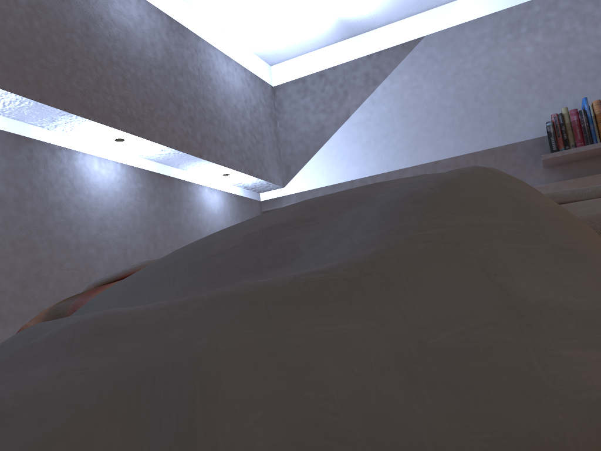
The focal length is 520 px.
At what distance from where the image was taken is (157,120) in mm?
2794

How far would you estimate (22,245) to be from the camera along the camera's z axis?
220 cm

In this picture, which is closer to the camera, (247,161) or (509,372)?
(509,372)

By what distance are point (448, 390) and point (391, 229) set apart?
109mm

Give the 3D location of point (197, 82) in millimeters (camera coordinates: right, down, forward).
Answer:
(-633, -879, 3201)

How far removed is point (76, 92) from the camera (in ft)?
7.61

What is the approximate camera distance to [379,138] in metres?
3.71

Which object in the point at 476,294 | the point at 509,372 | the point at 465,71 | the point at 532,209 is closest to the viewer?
the point at 509,372

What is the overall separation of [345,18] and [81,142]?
202 centimetres

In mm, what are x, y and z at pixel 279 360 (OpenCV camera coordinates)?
(-10, 60, 232)

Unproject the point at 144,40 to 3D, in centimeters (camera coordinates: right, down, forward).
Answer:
(-84, -100, 282)

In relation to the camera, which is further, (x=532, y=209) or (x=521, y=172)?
(x=521, y=172)

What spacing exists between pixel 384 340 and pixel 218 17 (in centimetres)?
355

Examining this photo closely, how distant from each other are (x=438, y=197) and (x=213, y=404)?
195 mm

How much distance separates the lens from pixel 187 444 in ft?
0.67

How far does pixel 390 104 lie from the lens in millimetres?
3698

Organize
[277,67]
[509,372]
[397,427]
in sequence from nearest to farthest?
1. [397,427]
2. [509,372]
3. [277,67]

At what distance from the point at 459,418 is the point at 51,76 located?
2.41 meters

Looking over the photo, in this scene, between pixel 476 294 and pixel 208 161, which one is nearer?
pixel 476 294

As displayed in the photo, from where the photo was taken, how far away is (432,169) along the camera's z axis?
3516 mm

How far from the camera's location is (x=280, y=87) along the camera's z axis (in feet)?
13.5

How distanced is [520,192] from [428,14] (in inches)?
145

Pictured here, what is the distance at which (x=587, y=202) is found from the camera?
0.54 m
